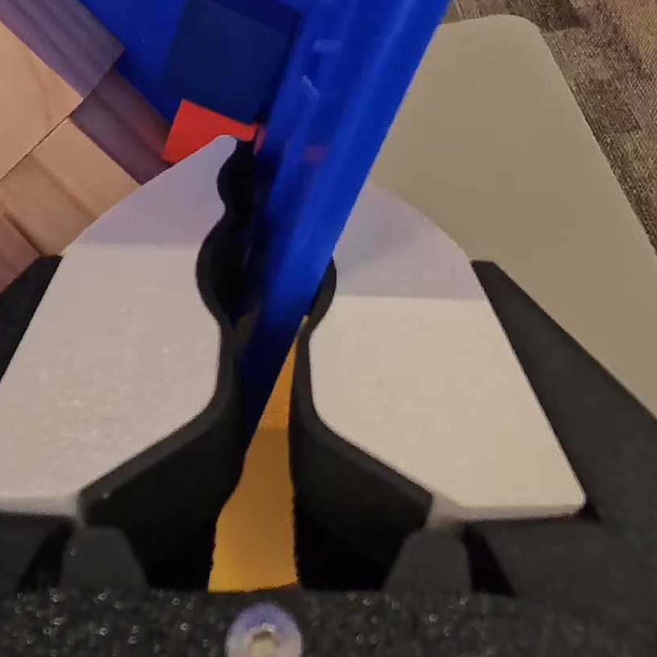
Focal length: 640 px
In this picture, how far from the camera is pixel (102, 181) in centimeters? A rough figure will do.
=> 14 cm
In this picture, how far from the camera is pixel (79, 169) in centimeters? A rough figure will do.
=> 14 cm
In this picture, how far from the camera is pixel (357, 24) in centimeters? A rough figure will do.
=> 8 cm
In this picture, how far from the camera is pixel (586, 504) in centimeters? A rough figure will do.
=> 7 cm
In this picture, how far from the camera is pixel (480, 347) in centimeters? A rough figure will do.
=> 8 cm
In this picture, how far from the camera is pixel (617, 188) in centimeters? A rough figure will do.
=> 35 cm
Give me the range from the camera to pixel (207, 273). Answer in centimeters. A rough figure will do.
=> 9 cm
